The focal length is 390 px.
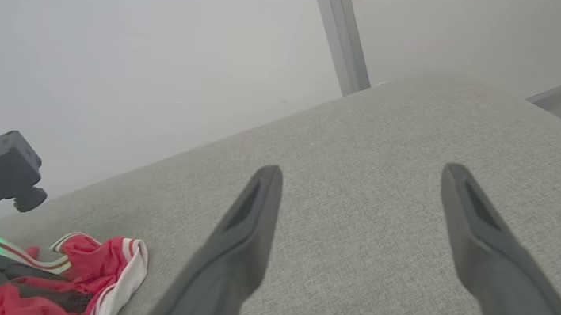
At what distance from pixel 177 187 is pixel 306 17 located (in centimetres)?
35.2

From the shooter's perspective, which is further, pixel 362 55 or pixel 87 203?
pixel 362 55

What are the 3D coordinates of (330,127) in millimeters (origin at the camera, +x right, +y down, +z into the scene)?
(55, -32, 438)

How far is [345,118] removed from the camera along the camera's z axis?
449 millimetres

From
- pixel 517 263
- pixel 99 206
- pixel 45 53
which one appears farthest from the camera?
pixel 45 53

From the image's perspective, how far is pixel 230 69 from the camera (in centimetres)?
64.0

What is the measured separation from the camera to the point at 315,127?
45.2 centimetres

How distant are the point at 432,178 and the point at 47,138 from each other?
567mm

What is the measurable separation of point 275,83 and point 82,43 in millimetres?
279

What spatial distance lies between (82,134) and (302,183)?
1.406 ft

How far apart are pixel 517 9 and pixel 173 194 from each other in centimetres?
76.7

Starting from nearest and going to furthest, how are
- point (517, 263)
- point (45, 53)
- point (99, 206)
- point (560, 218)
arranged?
point (517, 263)
point (560, 218)
point (99, 206)
point (45, 53)

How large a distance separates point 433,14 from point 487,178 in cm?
52.7

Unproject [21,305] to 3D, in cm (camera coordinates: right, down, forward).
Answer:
(-15.5, 8.9, 27.6)

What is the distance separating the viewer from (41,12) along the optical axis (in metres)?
0.556

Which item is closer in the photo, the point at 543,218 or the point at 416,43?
the point at 543,218

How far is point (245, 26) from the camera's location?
0.612 m

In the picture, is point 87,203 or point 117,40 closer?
point 87,203

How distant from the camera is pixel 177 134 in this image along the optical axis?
0.678 metres

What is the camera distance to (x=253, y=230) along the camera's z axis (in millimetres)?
93

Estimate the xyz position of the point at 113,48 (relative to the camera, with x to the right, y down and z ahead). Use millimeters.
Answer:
(-236, -157, 596)

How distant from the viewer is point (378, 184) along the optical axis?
332 mm

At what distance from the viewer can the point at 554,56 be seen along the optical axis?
81.6 cm
